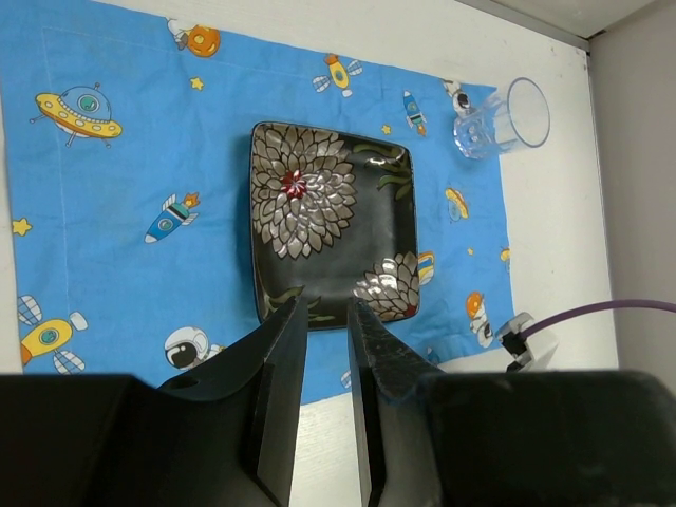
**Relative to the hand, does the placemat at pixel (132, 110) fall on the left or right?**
From the hand's current position, the placemat is to the left.

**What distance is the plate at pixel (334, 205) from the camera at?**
The picture puts the plate at a depth of 423 millimetres.

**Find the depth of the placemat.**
Looking through the camera, the placemat is about 334 millimetres away.

